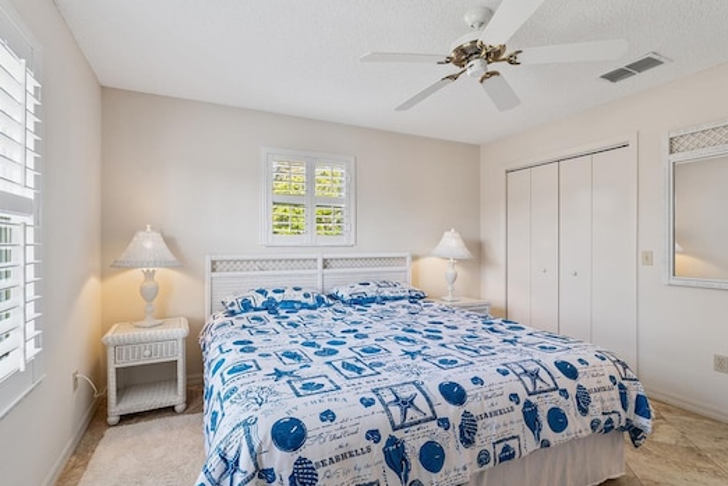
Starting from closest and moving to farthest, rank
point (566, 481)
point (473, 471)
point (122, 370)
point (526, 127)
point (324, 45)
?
1. point (473, 471)
2. point (566, 481)
3. point (324, 45)
4. point (122, 370)
5. point (526, 127)

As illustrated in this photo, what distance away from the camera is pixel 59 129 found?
6.26 feet

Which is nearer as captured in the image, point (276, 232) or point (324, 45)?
point (324, 45)

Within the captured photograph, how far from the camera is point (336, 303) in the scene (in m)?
3.30

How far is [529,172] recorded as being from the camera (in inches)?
164

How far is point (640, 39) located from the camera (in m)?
2.35

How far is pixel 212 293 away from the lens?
3146 millimetres

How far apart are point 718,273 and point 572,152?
5.05ft

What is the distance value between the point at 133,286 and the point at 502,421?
2936mm

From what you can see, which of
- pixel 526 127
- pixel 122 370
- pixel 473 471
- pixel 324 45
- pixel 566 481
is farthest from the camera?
pixel 526 127

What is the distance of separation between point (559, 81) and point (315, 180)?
2291 mm

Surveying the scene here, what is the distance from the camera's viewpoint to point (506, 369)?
5.69 feet

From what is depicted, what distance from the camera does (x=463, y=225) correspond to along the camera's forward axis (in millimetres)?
4631

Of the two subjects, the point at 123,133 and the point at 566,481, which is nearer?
the point at 566,481

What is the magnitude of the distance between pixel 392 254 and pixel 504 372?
2.40 m

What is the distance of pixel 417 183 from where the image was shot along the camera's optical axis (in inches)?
170

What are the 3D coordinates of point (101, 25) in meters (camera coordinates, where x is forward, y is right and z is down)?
(2.06, -1.59, -1.31)

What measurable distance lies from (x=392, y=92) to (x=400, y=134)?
1.14 meters

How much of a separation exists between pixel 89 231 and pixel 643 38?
12.9 ft

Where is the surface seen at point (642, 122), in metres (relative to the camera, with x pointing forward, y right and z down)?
(3.17, 2.35, -1.03)

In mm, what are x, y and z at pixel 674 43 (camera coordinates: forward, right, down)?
(2416, 1990, -1283)

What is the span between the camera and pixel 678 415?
283 cm

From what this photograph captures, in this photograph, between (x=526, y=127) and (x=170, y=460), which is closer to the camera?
(x=170, y=460)
